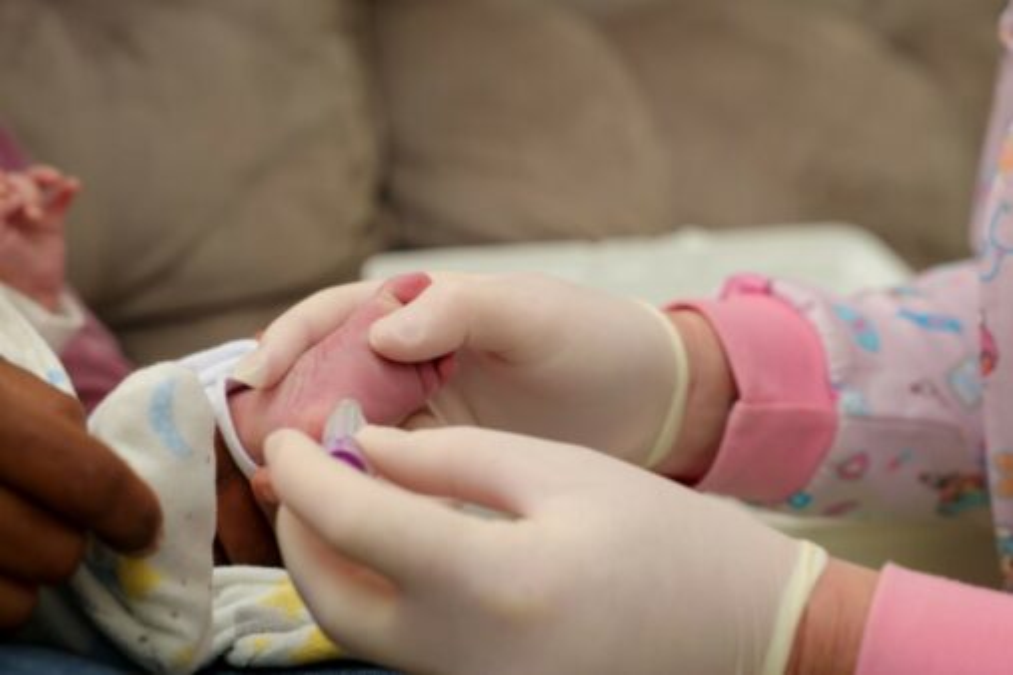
Q1. Could you estimate how far the white latex glove at column 520, row 358 is from the camera?
A1. 78.4 cm.

